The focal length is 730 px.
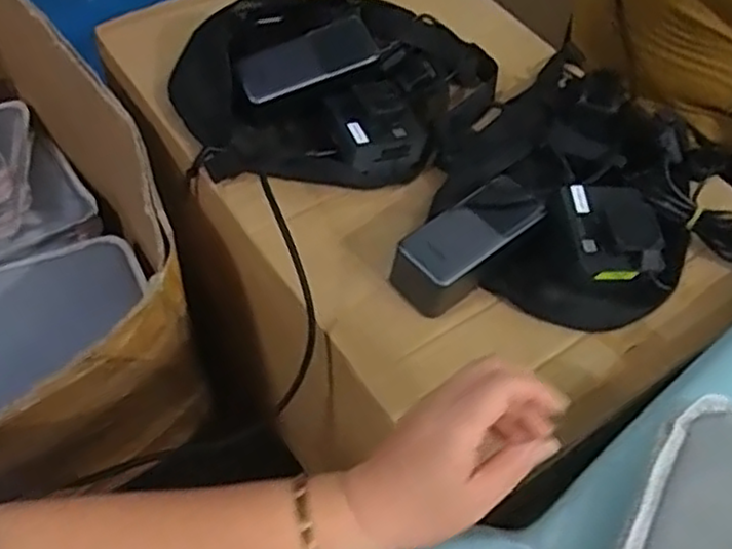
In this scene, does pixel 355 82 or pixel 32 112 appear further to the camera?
pixel 32 112

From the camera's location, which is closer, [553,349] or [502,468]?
[502,468]

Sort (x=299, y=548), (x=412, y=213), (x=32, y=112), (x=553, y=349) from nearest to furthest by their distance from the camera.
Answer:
(x=299, y=548) < (x=553, y=349) < (x=412, y=213) < (x=32, y=112)

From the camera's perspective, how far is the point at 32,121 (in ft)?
3.160

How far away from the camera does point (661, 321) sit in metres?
0.607

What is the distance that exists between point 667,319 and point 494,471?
266 mm

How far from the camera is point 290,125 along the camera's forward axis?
0.683m

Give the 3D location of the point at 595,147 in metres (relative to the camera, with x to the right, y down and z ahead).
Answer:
(0.206, -0.115, 0.667)

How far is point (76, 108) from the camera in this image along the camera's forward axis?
1010 mm

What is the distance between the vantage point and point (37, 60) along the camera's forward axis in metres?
0.952

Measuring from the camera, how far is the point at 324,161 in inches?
25.22

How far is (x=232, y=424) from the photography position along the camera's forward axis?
2.502 ft

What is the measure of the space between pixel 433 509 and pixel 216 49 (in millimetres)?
452

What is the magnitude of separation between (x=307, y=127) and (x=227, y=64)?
0.094m

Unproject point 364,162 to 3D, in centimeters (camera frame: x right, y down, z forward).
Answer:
(-0.1, -10.0, 65.0)

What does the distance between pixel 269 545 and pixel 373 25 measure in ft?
1.679

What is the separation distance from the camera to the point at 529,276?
1.972ft

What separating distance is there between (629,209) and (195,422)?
0.461 m

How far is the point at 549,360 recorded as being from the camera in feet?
1.908

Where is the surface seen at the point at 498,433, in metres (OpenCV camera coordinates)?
(0.080, 0.097, 0.459)

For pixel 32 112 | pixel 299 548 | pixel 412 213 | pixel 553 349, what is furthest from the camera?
pixel 32 112

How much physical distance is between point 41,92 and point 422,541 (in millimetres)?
853

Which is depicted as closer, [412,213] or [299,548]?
[299,548]
